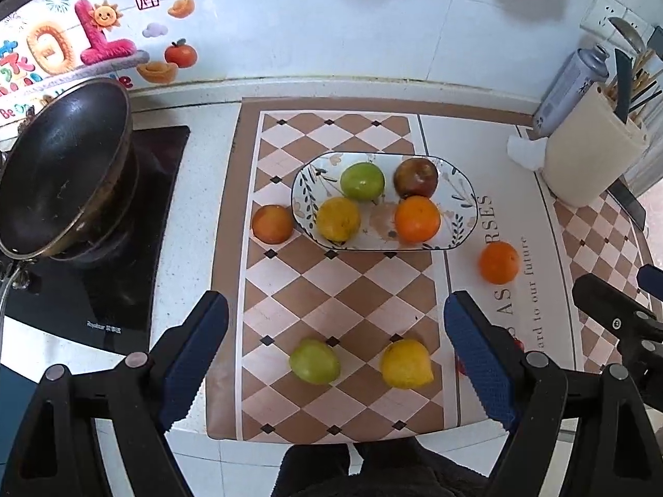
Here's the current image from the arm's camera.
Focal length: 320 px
Question: If the black wok were dragged vertically to the bottom of the photo, would the bottom-left quarter contain it? Format: JSON
Answer: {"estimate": "yes"}

Question: If you covered the half of the photo that does show the black wok, which half would stay visible, right or left? Format: JSON
Answer: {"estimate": "right"}

Question: For the oval patterned plate at (462, 211) to come early in a sideways sweep across the picture, which side should the sweep start on, right or left? Format: JSON
Answer: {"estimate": "right"}

Question: A lid slides in horizontally and hides the dull orange at (271, 224) only after hiding the lemon. From which side of the image does it enter: left or right? Format: JSON
Answer: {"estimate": "right"}

Question: If I push the oval patterned plate at (462, 211) from its right side, will it move away from the centre or toward the centre of the photo? Format: JSON
Answer: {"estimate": "toward the centre"}

